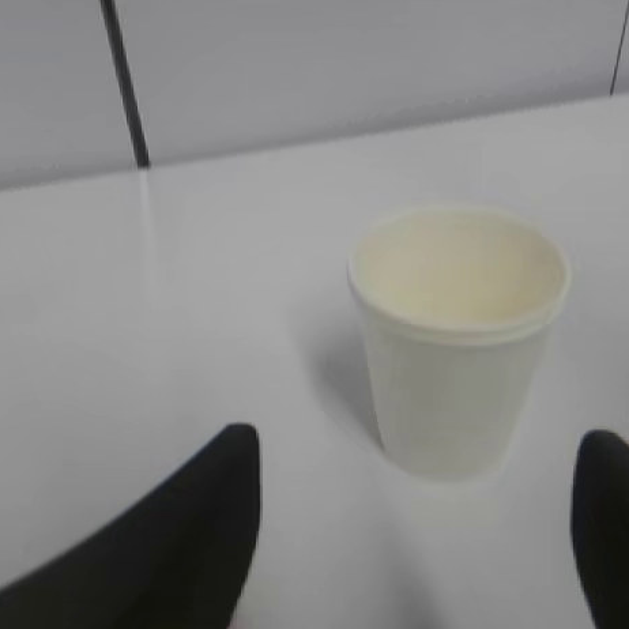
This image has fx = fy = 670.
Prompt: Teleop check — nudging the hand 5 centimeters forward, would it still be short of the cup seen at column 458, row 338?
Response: yes

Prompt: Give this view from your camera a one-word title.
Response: Cup

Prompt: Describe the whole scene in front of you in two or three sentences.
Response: A plain white cup stands upright on a smooth white surface, with its open top facing up and a soft shadow to its left. Behind it is a pale grey backdrop with dark, near-vertical lines. My two dark gripper fingers show at the lower left and lower right edges of the view.

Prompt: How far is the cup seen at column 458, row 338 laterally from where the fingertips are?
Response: right by 1.0 centimeters

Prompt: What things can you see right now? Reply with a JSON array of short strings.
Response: ["white cup", "white surface", "pale grey backdrop with dark lines", "two dark gripper fingers"]

